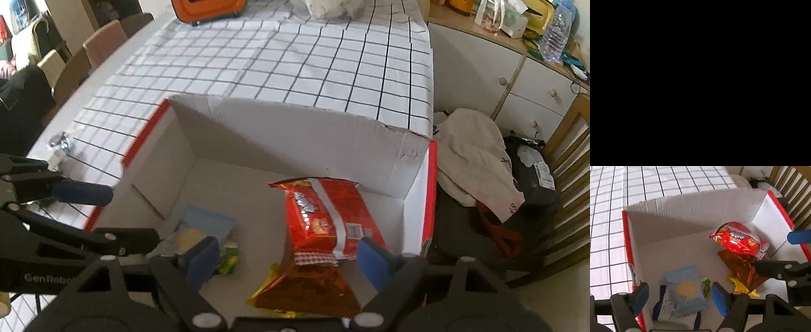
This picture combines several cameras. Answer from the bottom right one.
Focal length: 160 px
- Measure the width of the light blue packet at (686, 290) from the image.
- about 5.2 centimetres
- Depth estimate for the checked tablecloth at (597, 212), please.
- about 36.4 centimetres
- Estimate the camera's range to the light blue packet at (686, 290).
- about 24.4 centimetres
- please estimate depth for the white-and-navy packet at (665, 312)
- about 24.2 centimetres
